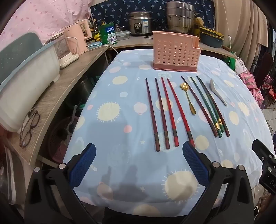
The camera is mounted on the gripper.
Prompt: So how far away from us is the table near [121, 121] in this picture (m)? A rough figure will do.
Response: 0.25 m.

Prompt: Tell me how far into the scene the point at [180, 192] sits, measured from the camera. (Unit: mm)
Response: 135 mm.

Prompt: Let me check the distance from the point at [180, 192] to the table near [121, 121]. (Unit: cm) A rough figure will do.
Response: 20 cm.

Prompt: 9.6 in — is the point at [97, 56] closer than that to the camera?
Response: No.

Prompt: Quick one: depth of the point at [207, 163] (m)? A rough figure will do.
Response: 0.07 m.

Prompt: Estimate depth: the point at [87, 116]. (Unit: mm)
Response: 266 mm.

